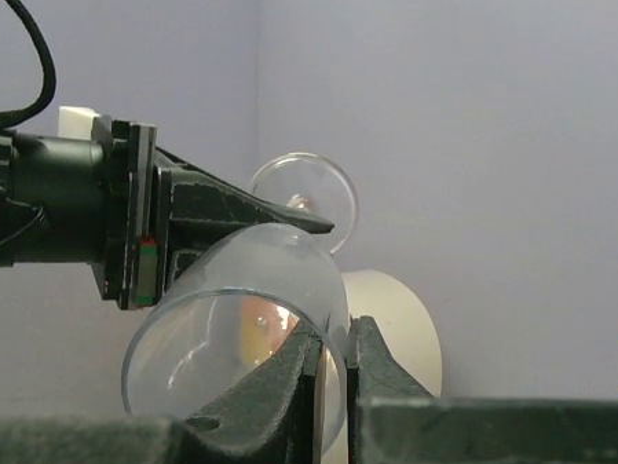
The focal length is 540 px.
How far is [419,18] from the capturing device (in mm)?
647

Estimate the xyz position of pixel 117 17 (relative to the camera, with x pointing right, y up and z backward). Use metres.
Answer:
(-0.197, 0.222, -0.591)

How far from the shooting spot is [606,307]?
0.60 m

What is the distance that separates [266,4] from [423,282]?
433mm

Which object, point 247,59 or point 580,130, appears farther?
point 247,59

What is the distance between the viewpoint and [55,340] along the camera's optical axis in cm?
59.2

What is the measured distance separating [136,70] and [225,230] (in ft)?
1.47

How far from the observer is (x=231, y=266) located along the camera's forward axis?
16.7cm

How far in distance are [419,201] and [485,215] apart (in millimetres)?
88

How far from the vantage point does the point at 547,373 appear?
25.61 inches

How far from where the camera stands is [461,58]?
628 mm

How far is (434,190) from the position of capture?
2.238 feet

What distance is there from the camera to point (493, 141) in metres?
0.63

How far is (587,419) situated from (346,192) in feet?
0.93

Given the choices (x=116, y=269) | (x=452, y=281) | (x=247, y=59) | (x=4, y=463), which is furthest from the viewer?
(x=247, y=59)

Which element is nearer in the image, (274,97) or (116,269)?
(116,269)

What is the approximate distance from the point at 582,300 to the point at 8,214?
0.59m

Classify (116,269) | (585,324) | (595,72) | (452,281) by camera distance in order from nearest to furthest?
(116,269) → (595,72) → (585,324) → (452,281)

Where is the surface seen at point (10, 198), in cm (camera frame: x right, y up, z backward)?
(-11.8, 1.3, -22.6)

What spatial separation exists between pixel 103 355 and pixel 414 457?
0.68 m

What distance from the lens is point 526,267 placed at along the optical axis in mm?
638

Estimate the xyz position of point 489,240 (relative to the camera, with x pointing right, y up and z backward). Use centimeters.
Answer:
(22.4, -1.0, -65.6)
